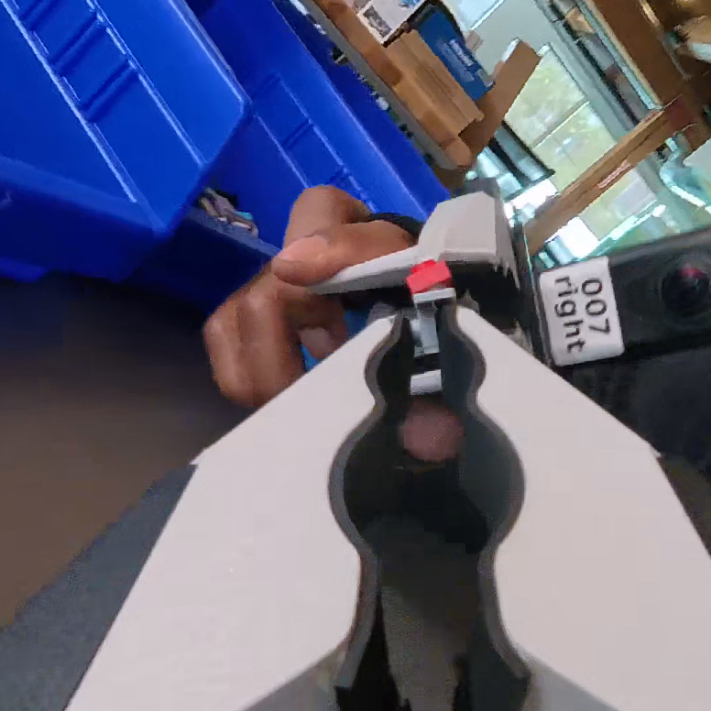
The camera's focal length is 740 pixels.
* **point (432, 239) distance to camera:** 17.7 cm.
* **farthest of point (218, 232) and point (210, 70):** Point (218, 232).
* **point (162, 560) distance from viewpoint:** 8.3 cm.
